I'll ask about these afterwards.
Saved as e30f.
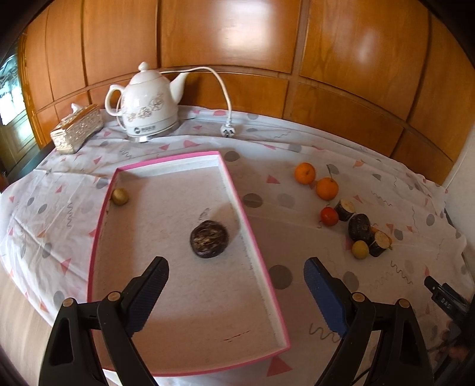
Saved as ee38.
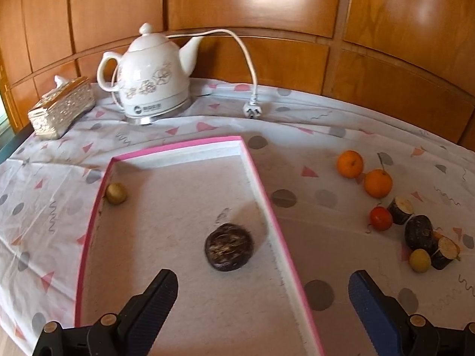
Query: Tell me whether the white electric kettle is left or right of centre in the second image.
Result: left
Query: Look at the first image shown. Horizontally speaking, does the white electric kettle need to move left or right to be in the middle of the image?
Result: right
